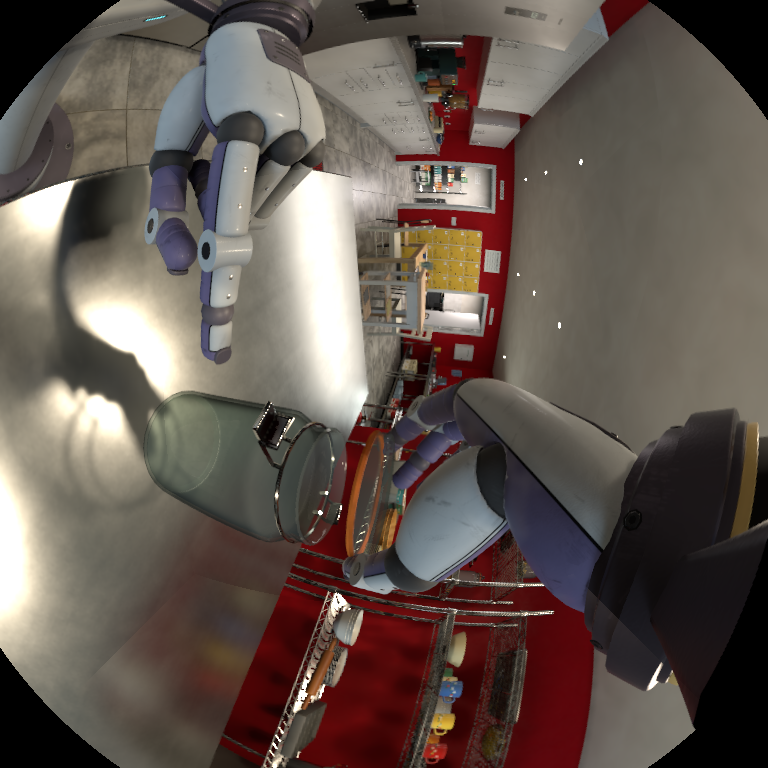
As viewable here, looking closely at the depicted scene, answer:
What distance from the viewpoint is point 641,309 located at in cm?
118.7

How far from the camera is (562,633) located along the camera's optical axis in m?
0.98

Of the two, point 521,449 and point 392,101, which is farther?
point 392,101

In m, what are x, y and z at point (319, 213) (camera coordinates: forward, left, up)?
(0.403, 0.108, 0.286)

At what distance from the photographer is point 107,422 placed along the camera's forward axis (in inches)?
5.17

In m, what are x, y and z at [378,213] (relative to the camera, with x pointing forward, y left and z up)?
(3.939, 0.088, 2.737)

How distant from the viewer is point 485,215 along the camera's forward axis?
4.84m

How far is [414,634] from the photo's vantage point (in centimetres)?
115.8

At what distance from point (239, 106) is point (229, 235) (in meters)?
0.05

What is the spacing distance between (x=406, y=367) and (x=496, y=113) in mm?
5241

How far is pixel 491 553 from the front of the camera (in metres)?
1.55

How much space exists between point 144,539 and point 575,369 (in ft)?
9.45

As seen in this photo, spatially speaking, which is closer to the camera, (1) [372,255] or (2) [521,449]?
(2) [521,449]

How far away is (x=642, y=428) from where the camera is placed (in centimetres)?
114.3

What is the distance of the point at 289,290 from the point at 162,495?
30.2cm

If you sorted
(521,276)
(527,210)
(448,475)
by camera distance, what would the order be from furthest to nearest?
(521,276), (527,210), (448,475)

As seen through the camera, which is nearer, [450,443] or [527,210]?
[450,443]

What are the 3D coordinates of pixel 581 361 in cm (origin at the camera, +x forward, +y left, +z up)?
(208.7, -177.5, 20.2)

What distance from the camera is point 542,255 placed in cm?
313.4

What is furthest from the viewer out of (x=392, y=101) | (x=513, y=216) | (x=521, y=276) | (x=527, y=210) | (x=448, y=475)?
(x=513, y=216)

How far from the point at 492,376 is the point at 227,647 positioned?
7.18 m

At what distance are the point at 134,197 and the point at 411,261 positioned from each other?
342.0 cm

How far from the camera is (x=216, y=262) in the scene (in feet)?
0.28
